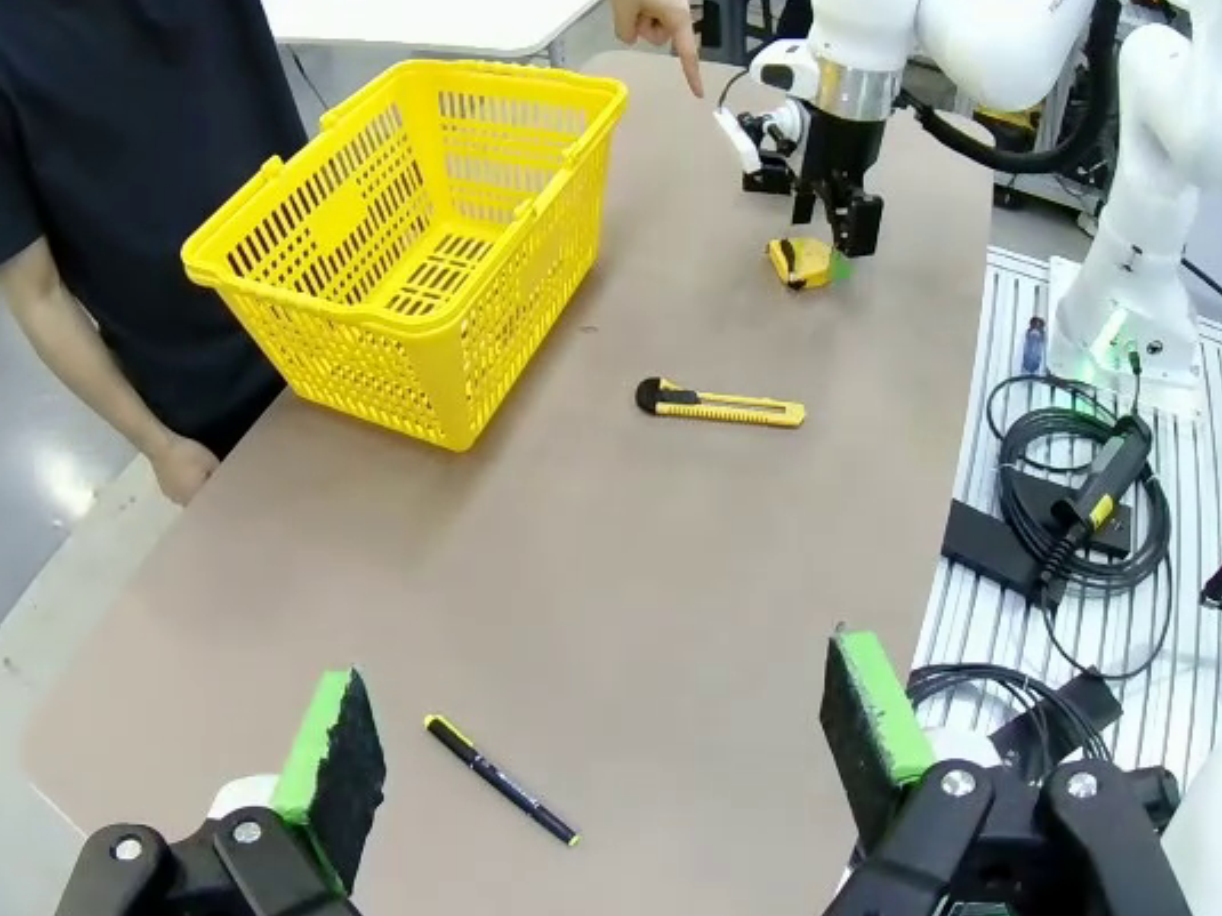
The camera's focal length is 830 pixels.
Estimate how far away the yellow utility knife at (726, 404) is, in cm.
71.4
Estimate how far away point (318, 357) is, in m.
0.646
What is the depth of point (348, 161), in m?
0.742
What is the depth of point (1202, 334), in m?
0.877
